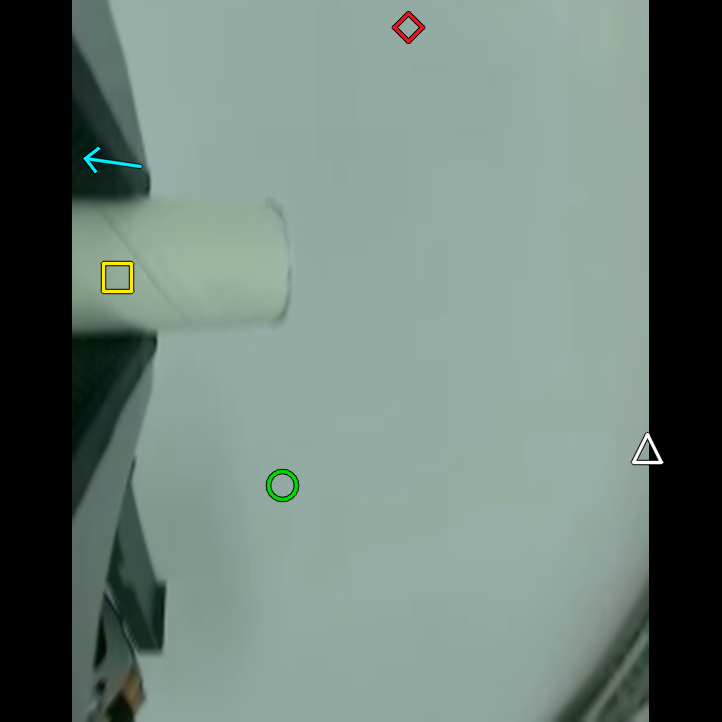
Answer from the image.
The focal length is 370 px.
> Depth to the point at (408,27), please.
Looks like 11.3 inches.
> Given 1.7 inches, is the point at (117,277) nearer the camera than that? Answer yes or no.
no
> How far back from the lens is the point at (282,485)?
15.7 inches from the camera.
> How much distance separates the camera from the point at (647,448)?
It's roughly 30.6 inches from the lens.
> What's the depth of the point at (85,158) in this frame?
It's roughly 2.7 inches from the lens.
